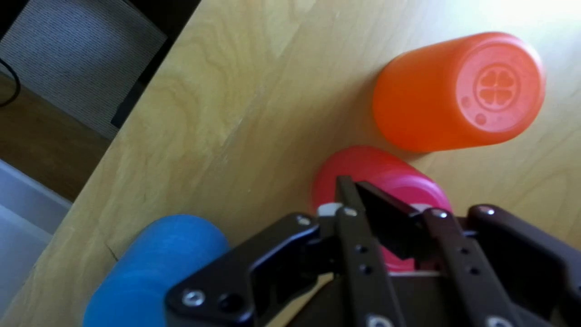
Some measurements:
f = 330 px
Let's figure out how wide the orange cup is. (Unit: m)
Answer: roughly 0.057 m
